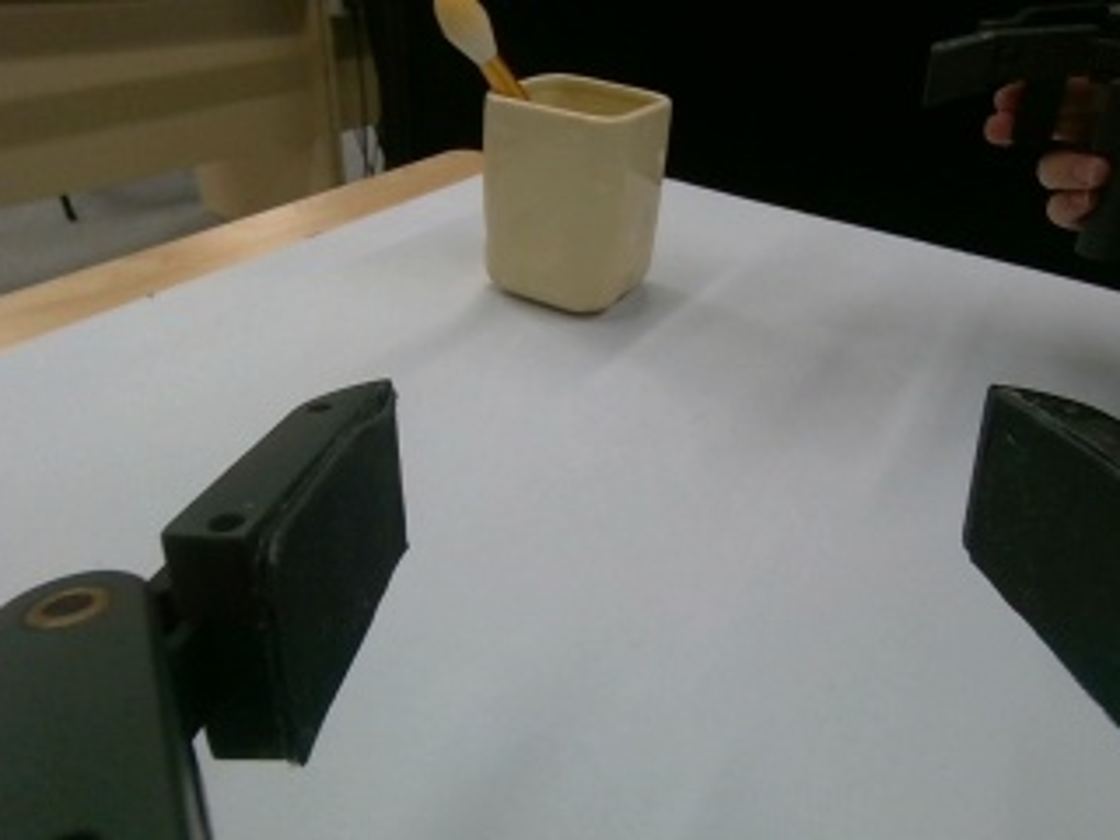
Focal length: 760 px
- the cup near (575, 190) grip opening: 9.6 cm
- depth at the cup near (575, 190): 39.0 cm
